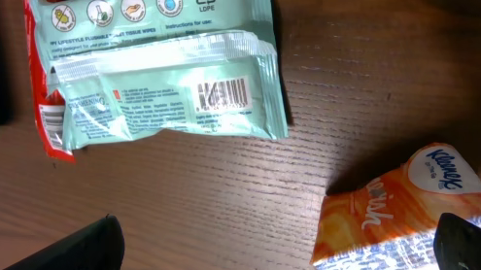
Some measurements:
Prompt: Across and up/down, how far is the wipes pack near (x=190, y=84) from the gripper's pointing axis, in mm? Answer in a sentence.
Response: The in-plane displacement from the gripper axis to the wipes pack near (x=190, y=84) amounts to 40 mm to the left and 27 mm up.

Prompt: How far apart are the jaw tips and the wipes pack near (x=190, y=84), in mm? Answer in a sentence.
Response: The Euclidean distance from the gripper fingertips to the wipes pack near (x=190, y=84) is 90 mm.

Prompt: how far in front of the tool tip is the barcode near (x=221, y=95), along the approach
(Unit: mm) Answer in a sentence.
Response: Looking down the gripper's axis, the fingertips are behind the barcode near (x=221, y=95) by 74 mm.

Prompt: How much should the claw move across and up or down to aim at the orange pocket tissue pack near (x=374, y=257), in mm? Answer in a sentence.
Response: The in-plane displacement between the gripper axis and the orange pocket tissue pack near (x=374, y=257) amounts to 38 mm to the right and 23 mm down.

